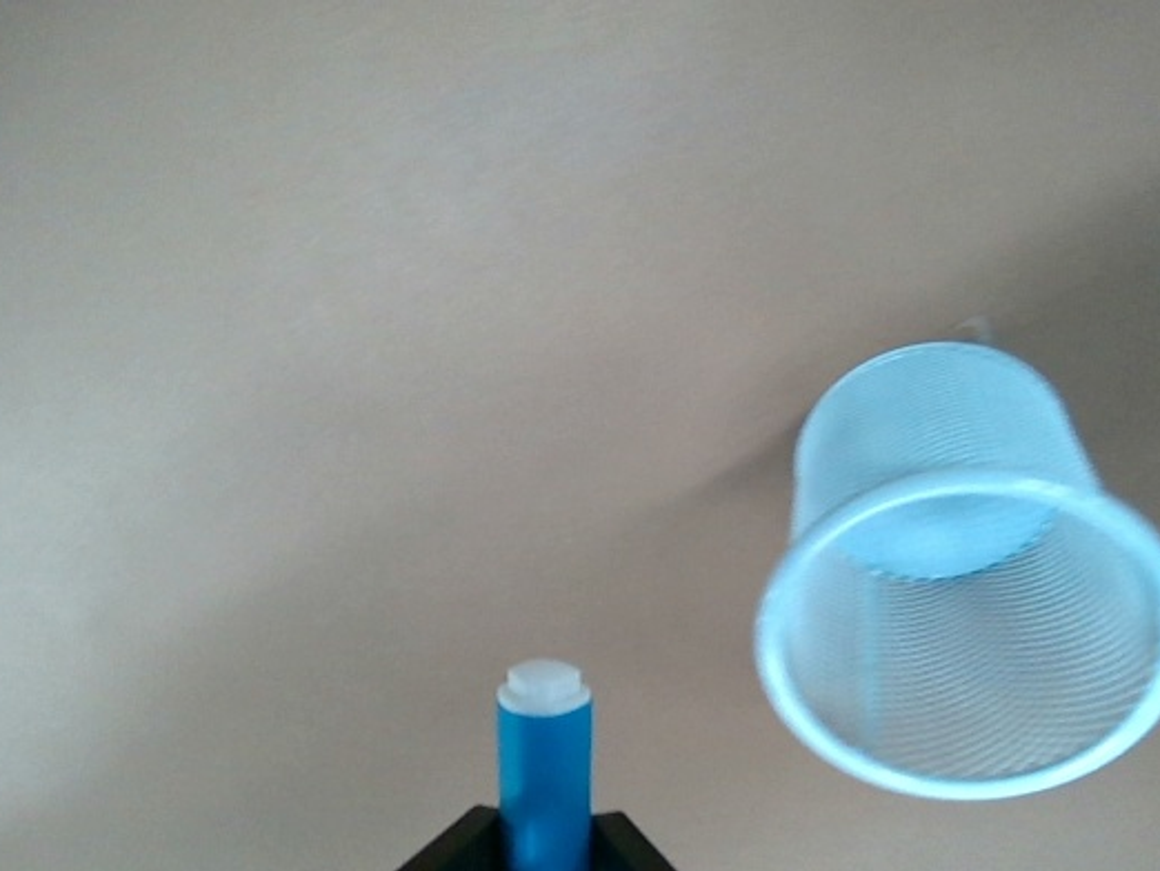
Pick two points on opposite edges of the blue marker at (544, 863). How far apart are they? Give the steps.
Real size ≈ 1.4 cm
Edges: (507, 863), (589, 863)
Apparent size = 589 - 507 = 82 px
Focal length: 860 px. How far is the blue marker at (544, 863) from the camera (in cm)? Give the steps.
Depth = focal length × real size / apparent size = 860 × 1.4 / 82 = 14.7 cm
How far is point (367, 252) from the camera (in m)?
0.281
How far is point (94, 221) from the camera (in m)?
0.299
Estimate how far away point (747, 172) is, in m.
0.242
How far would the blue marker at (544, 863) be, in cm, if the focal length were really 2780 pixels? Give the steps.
Depth = focal length × real size / apparent size = 2780 × 1.4 / 82 = 47.5 cm
